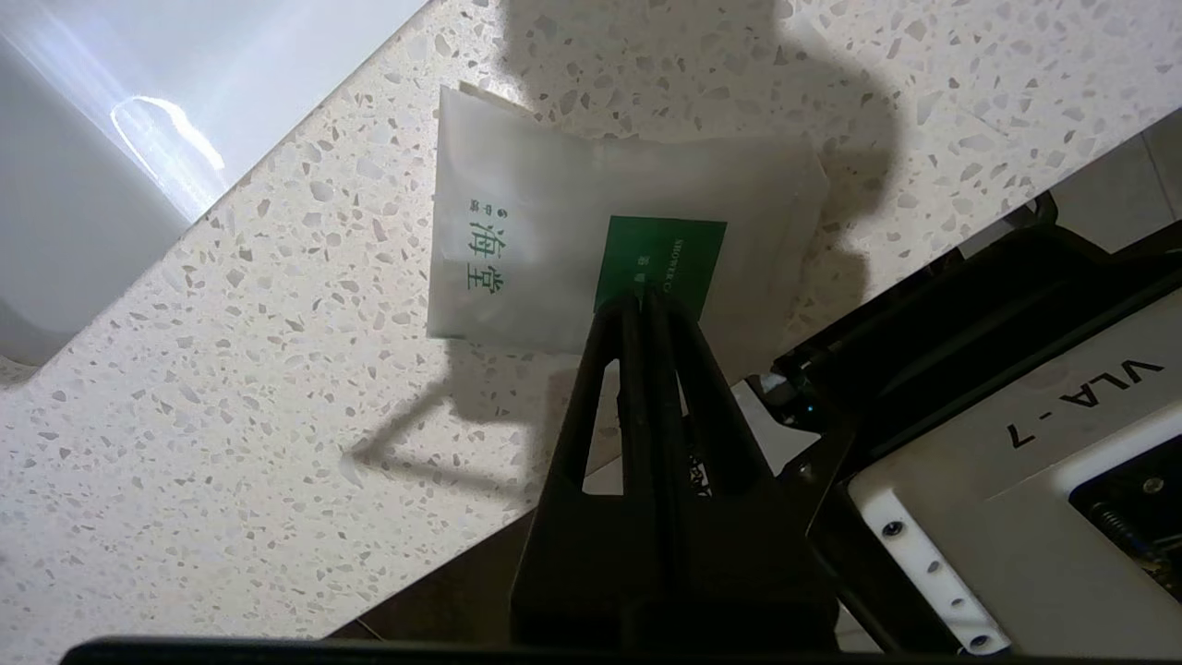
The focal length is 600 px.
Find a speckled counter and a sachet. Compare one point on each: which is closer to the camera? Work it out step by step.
Speckled counter: at (232, 444), depth ≈ 19.0 cm
Sachet: at (554, 249), depth ≈ 14.1 cm
Compare the depths: 14.1 < 19.0
Closer to the camera: sachet
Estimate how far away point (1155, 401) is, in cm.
22.5
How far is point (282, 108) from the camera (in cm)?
27.9
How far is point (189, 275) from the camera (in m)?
0.167
